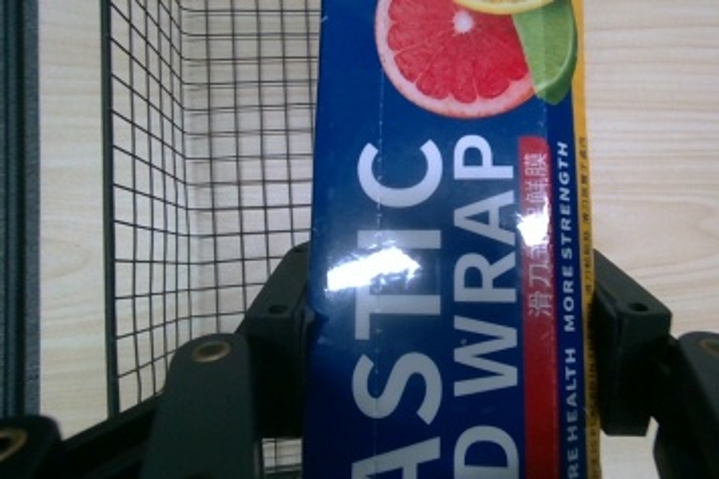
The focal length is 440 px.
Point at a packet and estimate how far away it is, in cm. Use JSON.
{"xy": [451, 385], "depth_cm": 7.4}
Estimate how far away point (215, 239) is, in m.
0.218
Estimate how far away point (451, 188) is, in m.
0.078
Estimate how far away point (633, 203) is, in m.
0.246
